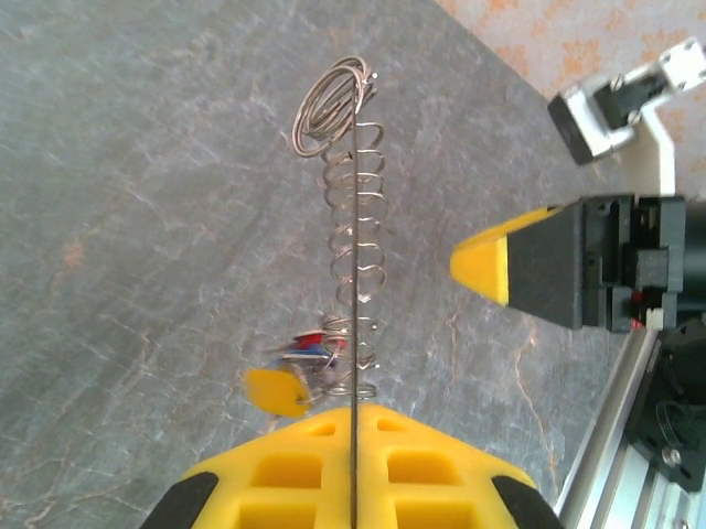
Prompt: Which is closer to where the photo was taken from, the spot at (500, 434) or the spot at (36, 227)?
Response: The spot at (36, 227).

Prompt: Judging from the image, how far is the spot at (258, 244) from the spot at (36, 227)? A rough figure will do.
Response: About 6 inches.

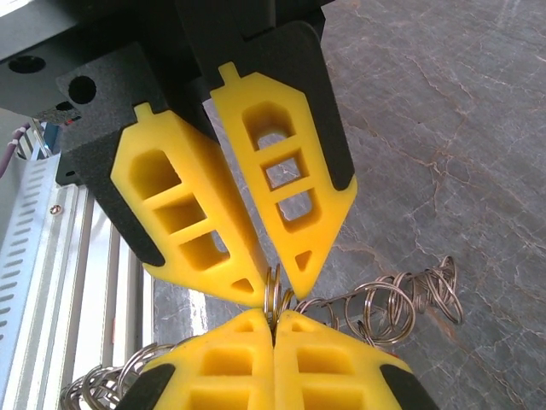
Prompt: Which is closer to where the photo was taken from, the spot at (233, 77) or the spot at (489, 207)?
Response: The spot at (233, 77).

Prompt: Judging from the image, how far is the spot at (151, 203) from the spot at (487, 362)? A rough figure will do.
Response: About 8 inches.

